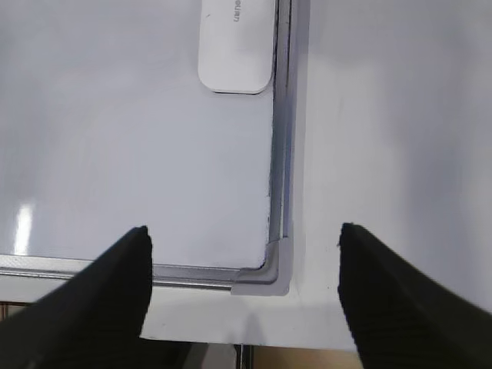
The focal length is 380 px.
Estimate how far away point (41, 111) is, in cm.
34.5
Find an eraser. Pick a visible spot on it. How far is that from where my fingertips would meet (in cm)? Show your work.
Where the fingertips would meet: pixel (244, 249), depth: about 12.1 cm
Eraser: pixel (237, 46), depth: about 31.5 cm
Forward = object depth - fingertip depth = 31.5 - 12.1 = 19.4 cm
Right of the fingertips: about -0.8 cm
Down from the fingertips: about -12.9 cm
Straight-line distance = sqrt(forward^2 + right^2 + down^2) = sqrt(19.4^2 + (-0.8)^2 + (-12.9)^2) = 23.3 cm
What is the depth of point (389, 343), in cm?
8.6
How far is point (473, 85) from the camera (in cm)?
33.4
